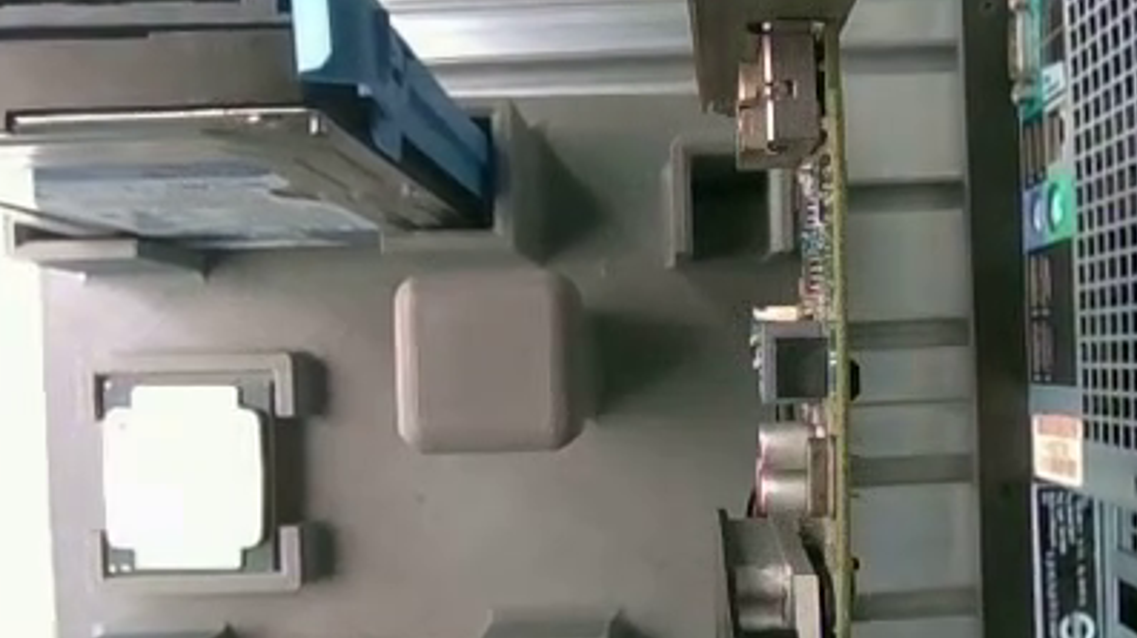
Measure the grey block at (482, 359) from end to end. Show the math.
Real size ~ 3.1 cm
Edge pixels: (396, 364), (588, 355)
Size in pixels = sqrt((588 - 396)**2 + (364 - 355)**2) = 192 px
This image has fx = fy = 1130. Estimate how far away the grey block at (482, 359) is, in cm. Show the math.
Depth = focal length * real size / size in pixels = 1130 * 3.1 / 192 = 18.2 cm
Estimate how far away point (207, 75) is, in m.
0.168
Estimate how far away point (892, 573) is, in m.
0.331
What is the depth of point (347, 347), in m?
0.319
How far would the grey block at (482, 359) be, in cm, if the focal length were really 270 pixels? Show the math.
Depth = focal length * real size / size in pixels = 270 * 3.1 / 192 = 4.4 cm
